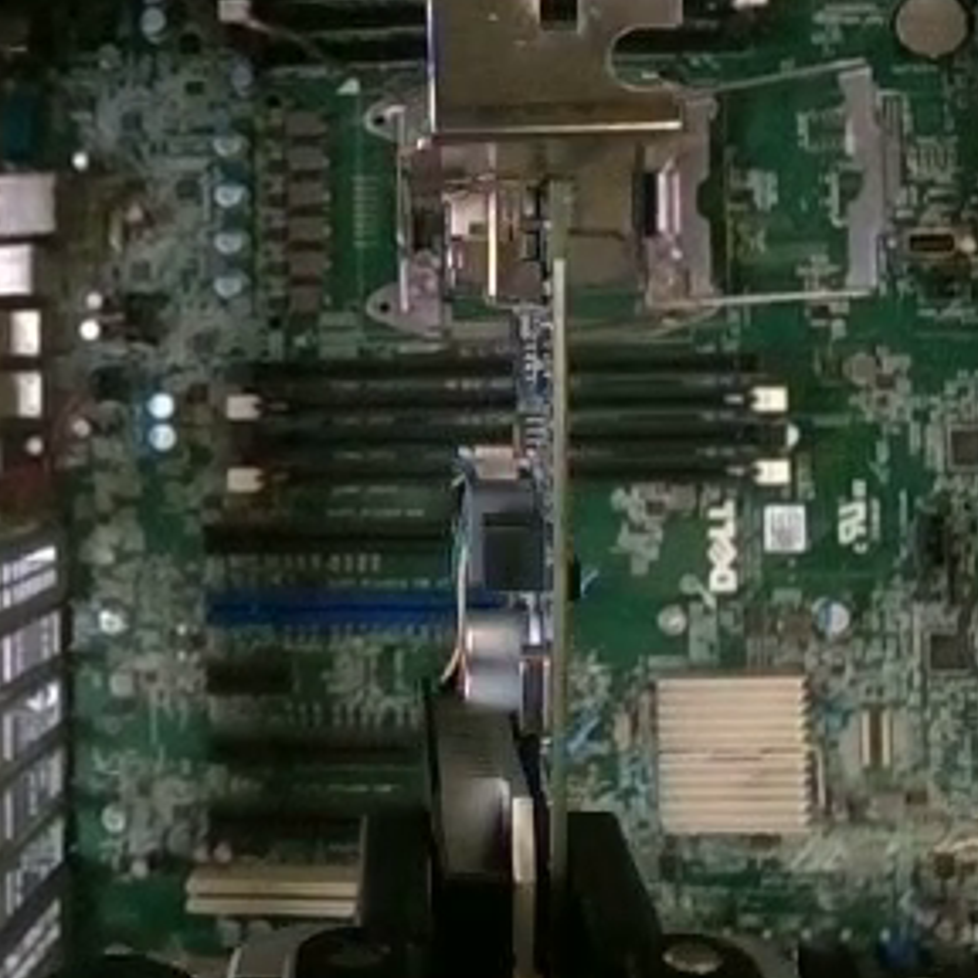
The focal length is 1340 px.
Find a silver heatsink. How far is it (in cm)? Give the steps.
Location: (738, 748)
Opposite edges: (735, 677), (735, 837)
Apparent span = 837 - 677 = 160 px
Actual span ≈ 4.6 cm
Depth = focal length * actual span / apparent span = 1340 * 4.6 / 160 = 38.5 cm
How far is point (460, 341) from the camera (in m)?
0.39
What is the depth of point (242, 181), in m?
0.40
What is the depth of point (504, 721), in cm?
13.8
